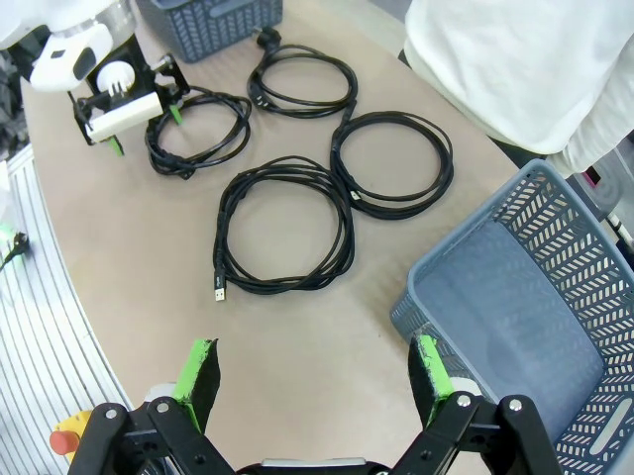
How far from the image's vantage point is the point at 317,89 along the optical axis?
50.5 cm

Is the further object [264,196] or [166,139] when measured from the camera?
[166,139]

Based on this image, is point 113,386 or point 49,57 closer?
point 49,57

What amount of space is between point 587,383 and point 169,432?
1.642 feet

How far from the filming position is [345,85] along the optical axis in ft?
1.674

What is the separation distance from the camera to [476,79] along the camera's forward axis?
442mm

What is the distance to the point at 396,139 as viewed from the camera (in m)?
0.475

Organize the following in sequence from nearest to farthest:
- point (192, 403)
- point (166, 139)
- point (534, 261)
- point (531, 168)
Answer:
point (192, 403) < point (531, 168) < point (534, 261) < point (166, 139)

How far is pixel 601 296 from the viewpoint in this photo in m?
0.326

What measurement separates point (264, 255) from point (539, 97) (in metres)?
0.426

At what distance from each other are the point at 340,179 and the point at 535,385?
356 millimetres

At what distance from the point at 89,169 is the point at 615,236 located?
6.838ft

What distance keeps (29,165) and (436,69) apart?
0.864m

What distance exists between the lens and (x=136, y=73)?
12.16 inches

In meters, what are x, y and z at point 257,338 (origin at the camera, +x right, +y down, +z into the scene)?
(-0.066, 0.101, 0.379)

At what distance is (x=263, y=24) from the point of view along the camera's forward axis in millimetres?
545

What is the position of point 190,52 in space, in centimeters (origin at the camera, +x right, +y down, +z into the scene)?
(-20.8, -31.8, 50.3)

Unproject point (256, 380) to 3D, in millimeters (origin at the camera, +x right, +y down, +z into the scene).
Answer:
(-66, 144, 363)

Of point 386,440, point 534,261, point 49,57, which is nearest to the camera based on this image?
point 49,57

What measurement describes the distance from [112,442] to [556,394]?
469mm

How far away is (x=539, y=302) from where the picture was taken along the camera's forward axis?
0.392 metres

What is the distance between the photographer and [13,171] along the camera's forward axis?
61.7 centimetres

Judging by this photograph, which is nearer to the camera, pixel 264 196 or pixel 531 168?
pixel 531 168
